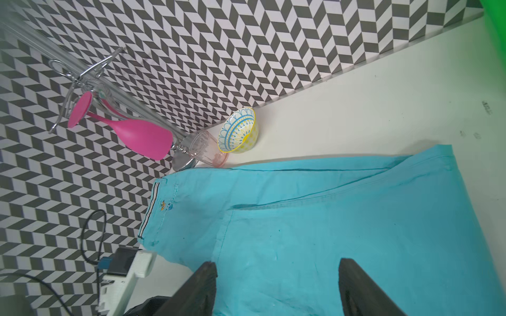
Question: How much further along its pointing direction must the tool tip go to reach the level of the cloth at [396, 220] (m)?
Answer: Approx. 0.112 m.

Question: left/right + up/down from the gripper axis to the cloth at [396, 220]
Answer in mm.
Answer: The gripper should go 166 mm right and 73 mm down.

